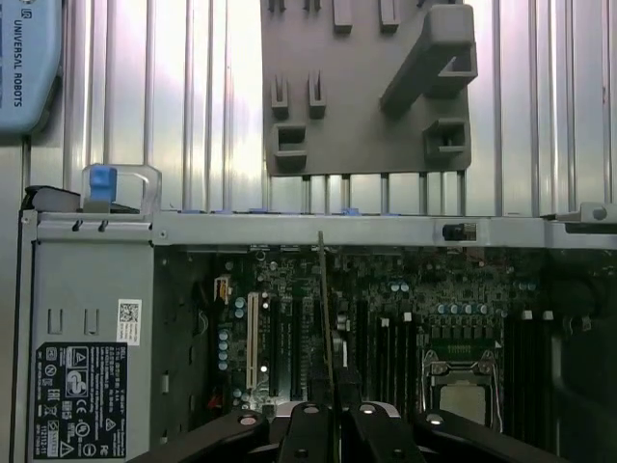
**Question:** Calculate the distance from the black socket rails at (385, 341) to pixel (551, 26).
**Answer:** around 374 mm

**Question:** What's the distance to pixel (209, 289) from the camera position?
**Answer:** around 321 mm

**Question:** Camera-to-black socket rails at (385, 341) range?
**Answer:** around 361 mm

